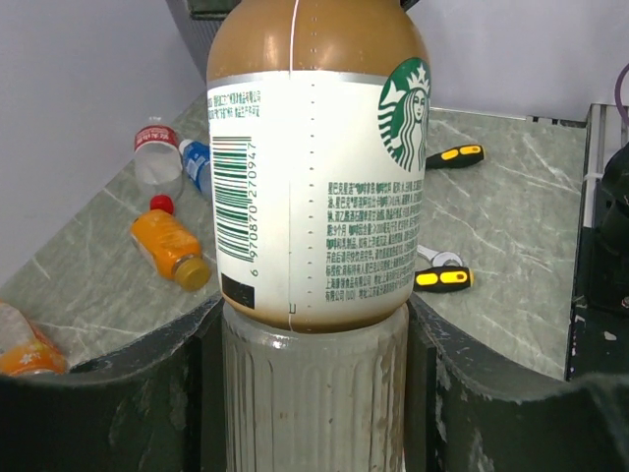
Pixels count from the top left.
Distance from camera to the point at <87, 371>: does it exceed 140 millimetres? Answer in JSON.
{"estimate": false}
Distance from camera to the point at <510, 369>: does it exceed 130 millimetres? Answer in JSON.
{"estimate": false}
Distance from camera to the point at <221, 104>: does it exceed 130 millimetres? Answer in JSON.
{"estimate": false}
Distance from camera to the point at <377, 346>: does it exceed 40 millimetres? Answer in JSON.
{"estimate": true}
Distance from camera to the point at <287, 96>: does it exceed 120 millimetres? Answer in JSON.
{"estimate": false}
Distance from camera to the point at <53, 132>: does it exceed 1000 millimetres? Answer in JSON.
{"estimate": false}
